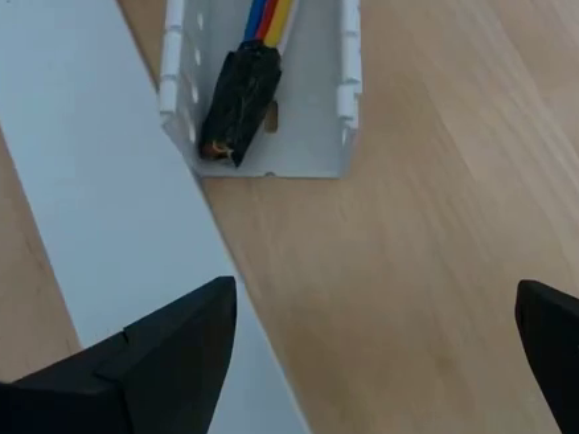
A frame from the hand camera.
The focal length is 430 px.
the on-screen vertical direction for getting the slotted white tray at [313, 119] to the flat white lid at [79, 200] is down
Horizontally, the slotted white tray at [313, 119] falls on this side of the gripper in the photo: left
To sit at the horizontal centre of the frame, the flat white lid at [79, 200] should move right.
